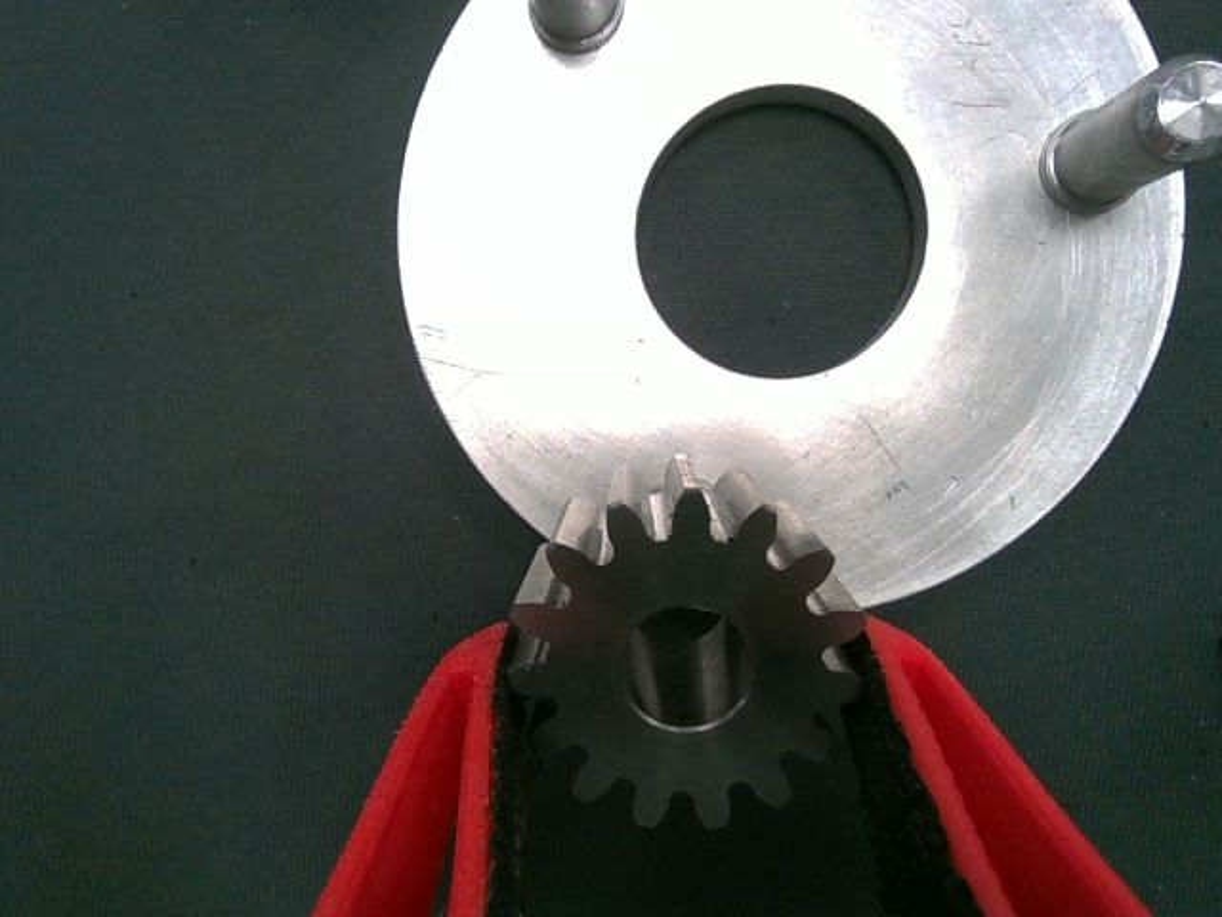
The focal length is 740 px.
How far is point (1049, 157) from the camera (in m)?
0.125
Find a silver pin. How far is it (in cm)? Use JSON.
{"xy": [1159, 125], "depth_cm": 10.1}
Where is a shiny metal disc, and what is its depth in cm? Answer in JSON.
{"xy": [919, 453], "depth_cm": 13.3}
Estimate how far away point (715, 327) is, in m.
0.138
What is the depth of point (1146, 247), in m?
0.127
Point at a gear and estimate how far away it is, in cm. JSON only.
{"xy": [728, 669], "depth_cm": 8.8}
